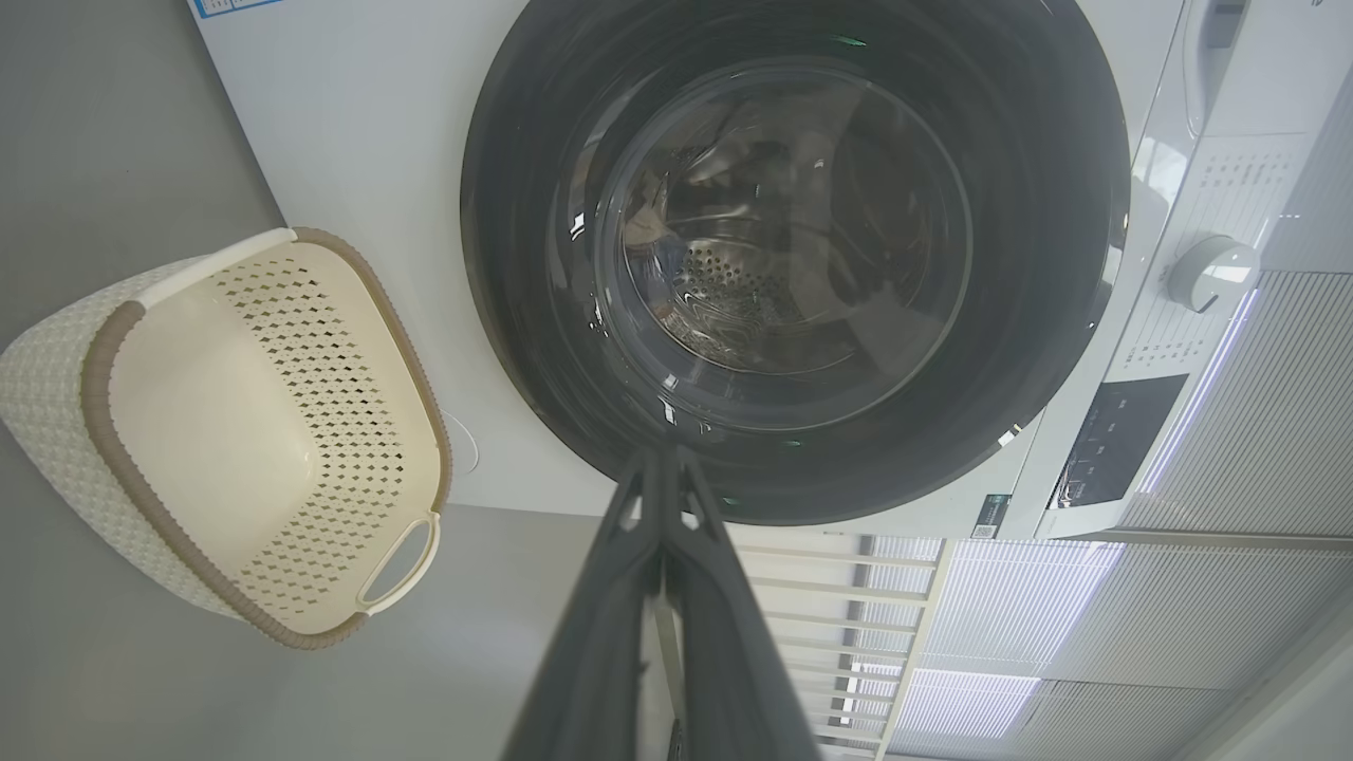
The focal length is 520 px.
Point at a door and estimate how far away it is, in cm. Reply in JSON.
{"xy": [529, 264], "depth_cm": 41.8}
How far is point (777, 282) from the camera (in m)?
0.464
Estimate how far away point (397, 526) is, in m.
0.505
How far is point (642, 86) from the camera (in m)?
0.364
